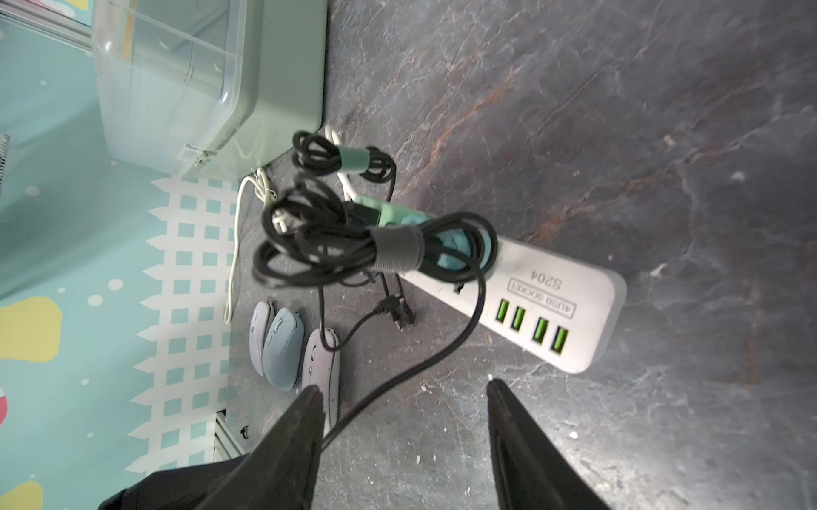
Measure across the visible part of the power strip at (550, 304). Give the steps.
Real size ~ 5.0 cm
Edges: (535, 354), (565, 257)
Size in the image = sqrt((565 - 535)**2 + (354 - 257)**2) = 102 px
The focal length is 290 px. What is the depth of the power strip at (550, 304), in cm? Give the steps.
Distance = focal length * real size / size in the image = 290 * 5.0 / 102 = 14.2 cm
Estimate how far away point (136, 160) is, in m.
0.520
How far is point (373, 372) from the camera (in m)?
0.286
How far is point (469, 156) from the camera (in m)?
0.224
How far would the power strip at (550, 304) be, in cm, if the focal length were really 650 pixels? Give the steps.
Distance = focal length * real size / size in the image = 650 * 5.0 / 102 = 31.9 cm
